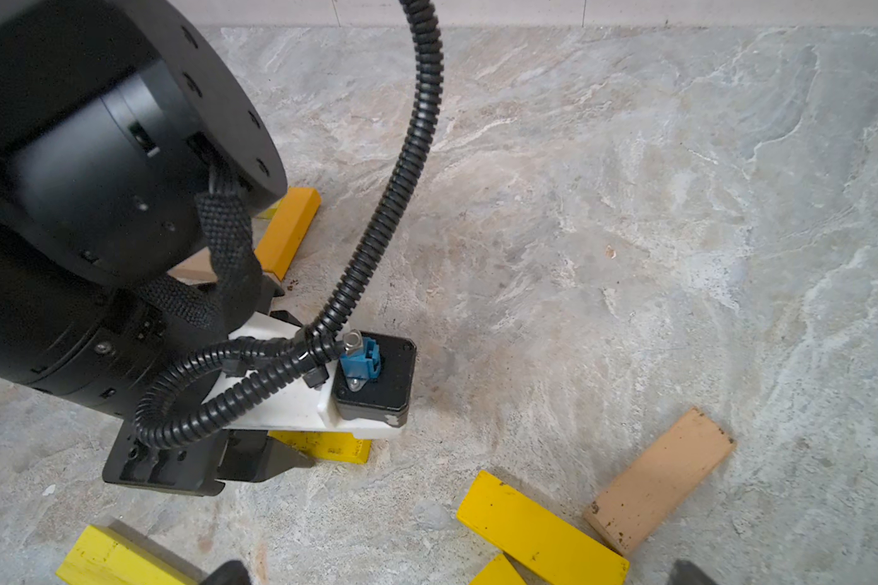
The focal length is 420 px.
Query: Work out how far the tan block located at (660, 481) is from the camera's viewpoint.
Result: approximately 23.6 cm
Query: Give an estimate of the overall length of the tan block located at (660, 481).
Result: approximately 9.0 cm
